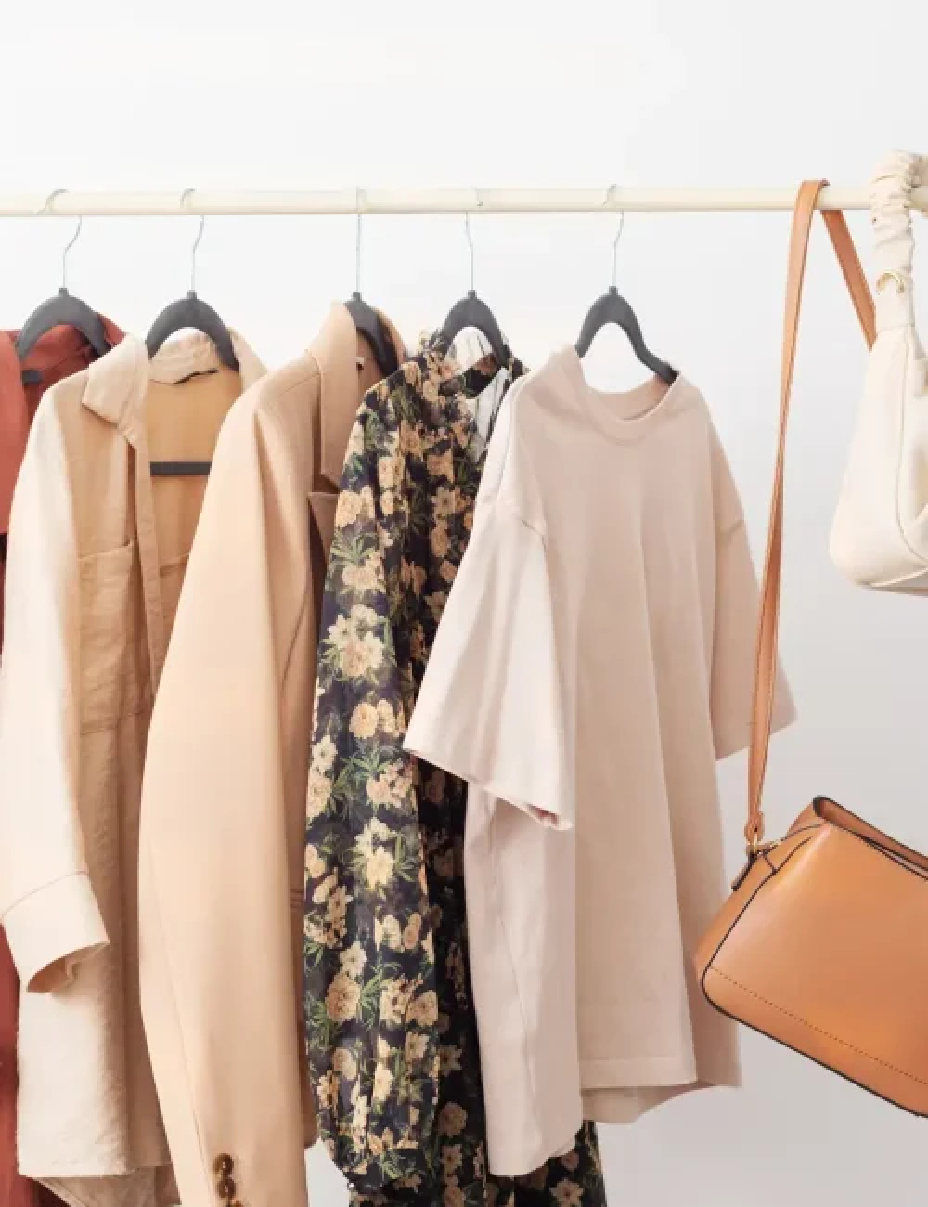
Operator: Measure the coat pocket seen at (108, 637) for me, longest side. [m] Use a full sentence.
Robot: The real-world length of the coat pocket seen at (108, 637) comes to approximately 0.15 m.
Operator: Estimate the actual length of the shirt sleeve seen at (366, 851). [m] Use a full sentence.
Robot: The longest visible dimension of the shirt sleeve seen at (366, 851) is 0.61 m.
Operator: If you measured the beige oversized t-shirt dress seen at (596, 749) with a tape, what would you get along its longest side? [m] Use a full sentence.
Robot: The span of the beige oversized t-shirt dress seen at (596, 749) along its longest direction is 0.67 m.
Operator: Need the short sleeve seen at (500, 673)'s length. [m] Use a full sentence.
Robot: Measured end to end, the short sleeve seen at (500, 673) is approximately 0.28 m.
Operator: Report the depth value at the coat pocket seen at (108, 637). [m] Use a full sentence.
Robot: The depth of the coat pocket seen at (108, 637) is 1.76 m.
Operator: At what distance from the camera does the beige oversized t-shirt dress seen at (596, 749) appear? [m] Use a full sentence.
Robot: The camera is separated from the beige oversized t-shirt dress seen at (596, 749) by 1.79 m.
